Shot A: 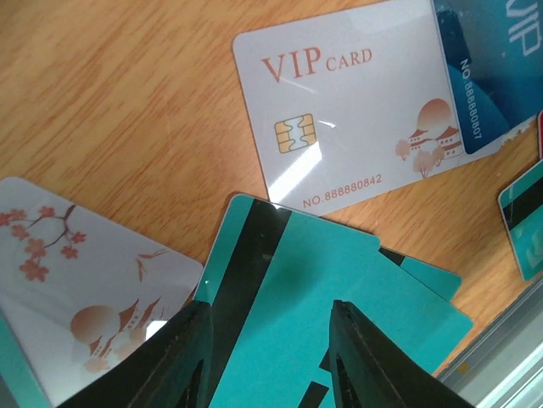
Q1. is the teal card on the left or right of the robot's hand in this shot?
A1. right

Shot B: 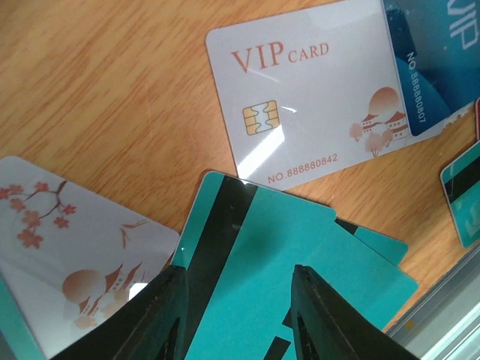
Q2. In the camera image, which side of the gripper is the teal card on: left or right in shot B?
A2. right

